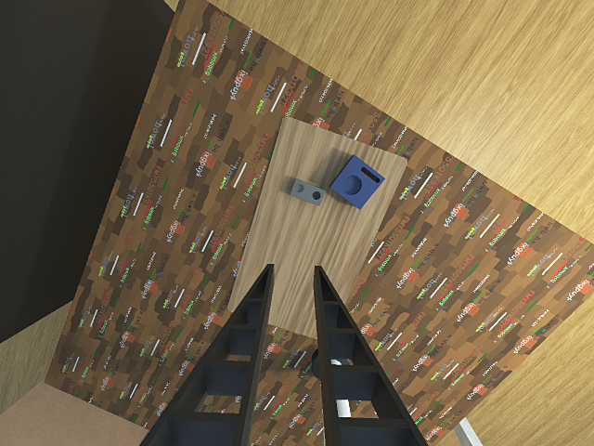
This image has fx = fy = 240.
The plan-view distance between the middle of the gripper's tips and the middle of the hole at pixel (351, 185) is 9 cm.
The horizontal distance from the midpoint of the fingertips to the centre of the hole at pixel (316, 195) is 2 cm.
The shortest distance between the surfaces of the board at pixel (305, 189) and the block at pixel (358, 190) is 1 cm.
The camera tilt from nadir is 15°.
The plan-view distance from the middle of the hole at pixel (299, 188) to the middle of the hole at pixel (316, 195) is 3 cm.
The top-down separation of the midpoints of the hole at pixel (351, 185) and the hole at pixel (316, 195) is 7 cm.
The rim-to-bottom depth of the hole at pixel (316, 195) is 1 cm.
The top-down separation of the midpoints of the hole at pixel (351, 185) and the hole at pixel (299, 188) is 9 cm.
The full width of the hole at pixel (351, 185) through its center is 4 cm.
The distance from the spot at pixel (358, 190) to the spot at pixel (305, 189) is 10 cm.
